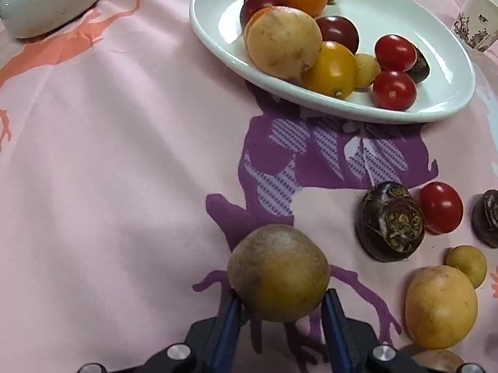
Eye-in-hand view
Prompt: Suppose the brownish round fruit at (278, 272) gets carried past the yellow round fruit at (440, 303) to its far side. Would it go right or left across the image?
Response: right

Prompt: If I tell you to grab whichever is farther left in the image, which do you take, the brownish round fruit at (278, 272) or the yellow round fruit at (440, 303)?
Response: the brownish round fruit

